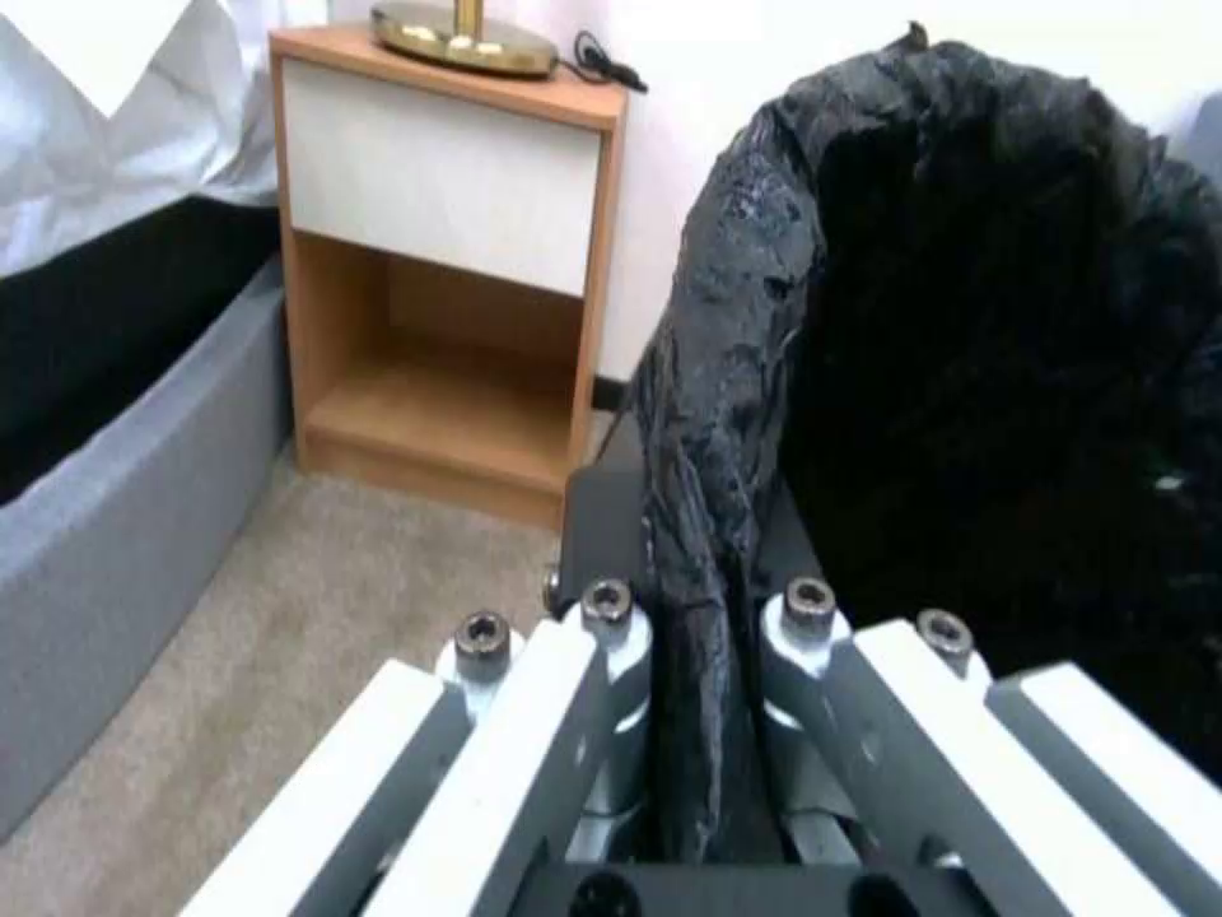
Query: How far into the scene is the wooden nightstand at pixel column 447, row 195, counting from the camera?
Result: about 72.7 cm
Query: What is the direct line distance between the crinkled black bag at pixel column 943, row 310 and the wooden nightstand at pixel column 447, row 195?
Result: about 64.7 cm
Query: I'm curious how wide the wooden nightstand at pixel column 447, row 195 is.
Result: about 40.4 cm
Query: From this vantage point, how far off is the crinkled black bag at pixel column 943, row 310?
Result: about 18.2 cm
